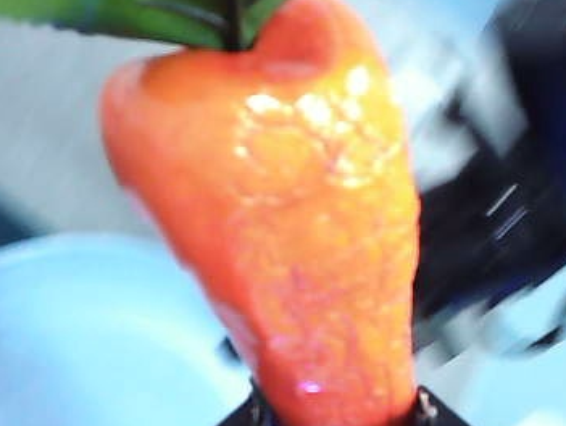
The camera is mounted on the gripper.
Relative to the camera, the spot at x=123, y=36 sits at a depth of 0.10 m.
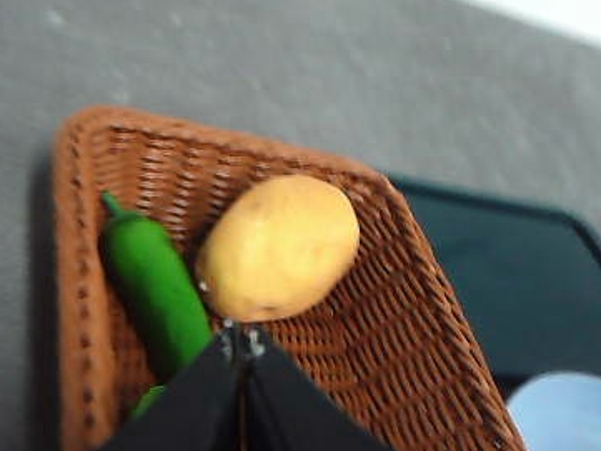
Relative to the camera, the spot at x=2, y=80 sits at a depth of 0.42 m.
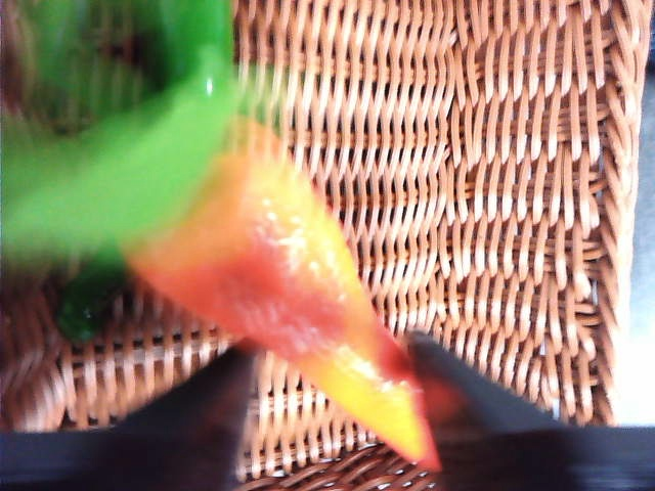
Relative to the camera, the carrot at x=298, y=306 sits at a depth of 0.11 m.
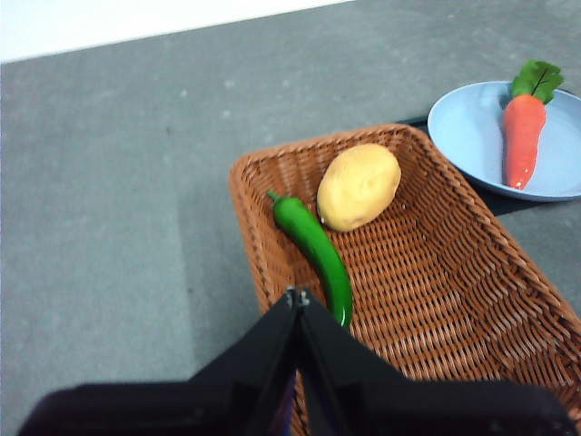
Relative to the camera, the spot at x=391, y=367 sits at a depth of 0.08 m.
